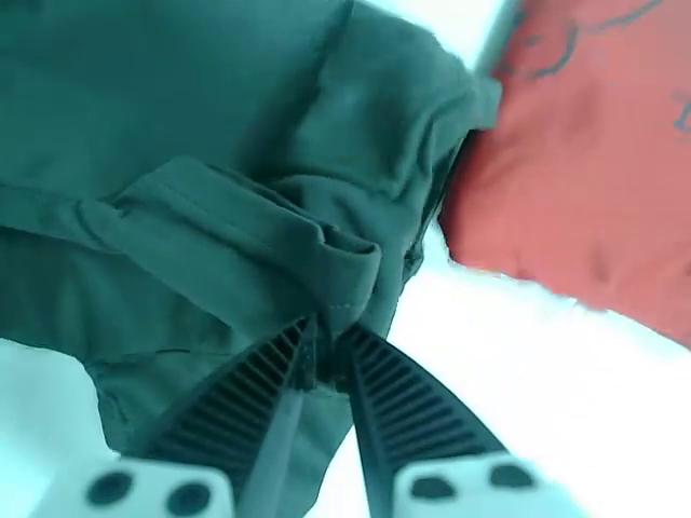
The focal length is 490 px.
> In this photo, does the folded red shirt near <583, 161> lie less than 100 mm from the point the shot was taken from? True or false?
false
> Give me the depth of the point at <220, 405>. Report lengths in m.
0.096 m
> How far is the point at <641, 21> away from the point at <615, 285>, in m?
0.105 m
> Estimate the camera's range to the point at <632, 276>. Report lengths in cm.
21.0 cm
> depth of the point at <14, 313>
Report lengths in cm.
21.7 cm
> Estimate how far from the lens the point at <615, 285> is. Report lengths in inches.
8.3 in
